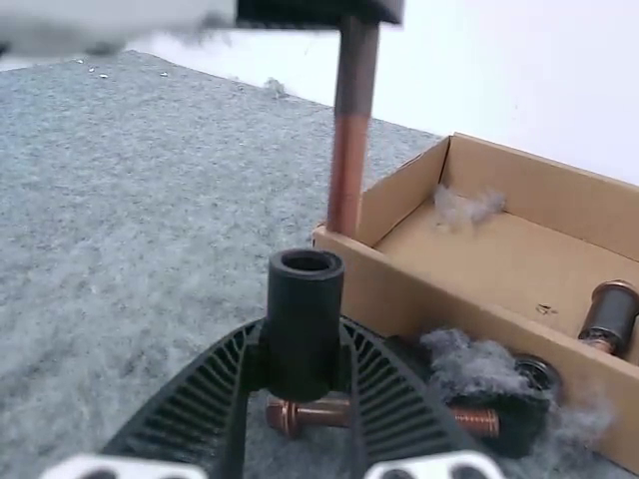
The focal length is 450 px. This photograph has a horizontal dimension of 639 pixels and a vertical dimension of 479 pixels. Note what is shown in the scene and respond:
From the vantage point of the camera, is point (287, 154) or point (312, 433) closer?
point (312, 433)

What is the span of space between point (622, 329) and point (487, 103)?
0.254 meters

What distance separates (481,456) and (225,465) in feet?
0.141

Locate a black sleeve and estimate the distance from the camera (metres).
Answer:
(304, 309), 0.108 metres

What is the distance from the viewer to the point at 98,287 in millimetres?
219

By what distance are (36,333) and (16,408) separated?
0.125 ft

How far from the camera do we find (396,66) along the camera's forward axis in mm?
422

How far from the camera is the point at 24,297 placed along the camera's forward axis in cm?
20.8

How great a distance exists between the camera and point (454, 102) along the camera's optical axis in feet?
1.333

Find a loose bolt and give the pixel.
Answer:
(469, 421)

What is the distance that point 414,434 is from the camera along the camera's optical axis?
0.081 metres

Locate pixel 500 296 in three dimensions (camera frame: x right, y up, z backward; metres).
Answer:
(0.087, -0.029, -0.229)

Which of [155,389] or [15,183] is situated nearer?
[155,389]

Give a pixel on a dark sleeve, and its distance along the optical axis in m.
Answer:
(534, 374), 0.147 m

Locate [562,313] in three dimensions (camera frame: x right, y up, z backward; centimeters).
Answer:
(11.4, -3.6, -22.2)

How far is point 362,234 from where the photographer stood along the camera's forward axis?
24.4 cm

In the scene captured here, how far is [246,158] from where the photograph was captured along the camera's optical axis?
0.361 m

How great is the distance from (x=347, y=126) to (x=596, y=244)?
8.82 inches

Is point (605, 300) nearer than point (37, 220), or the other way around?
point (605, 300)

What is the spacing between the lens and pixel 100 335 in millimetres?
194
